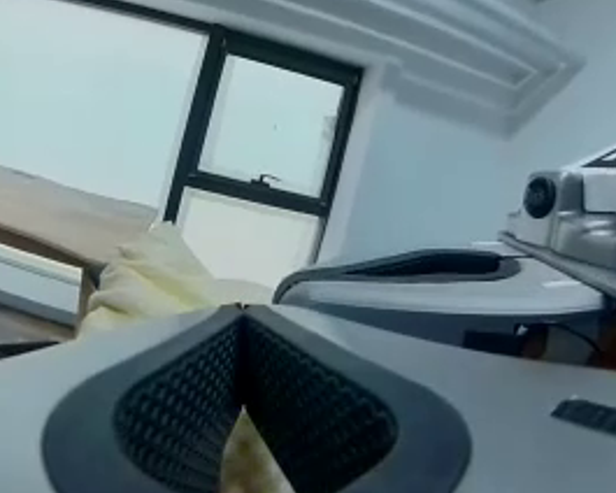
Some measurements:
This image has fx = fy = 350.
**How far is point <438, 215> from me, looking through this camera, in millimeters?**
About 2363 millimeters.

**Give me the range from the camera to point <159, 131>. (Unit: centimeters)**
The depth is 189.7 centimeters.

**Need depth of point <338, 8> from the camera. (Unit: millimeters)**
It's 1669 millimeters away.

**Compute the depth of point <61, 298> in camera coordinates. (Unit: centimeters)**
It's about 190.6 centimeters away.

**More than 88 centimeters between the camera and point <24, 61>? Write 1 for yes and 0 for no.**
1

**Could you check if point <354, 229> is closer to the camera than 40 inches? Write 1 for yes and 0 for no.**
0

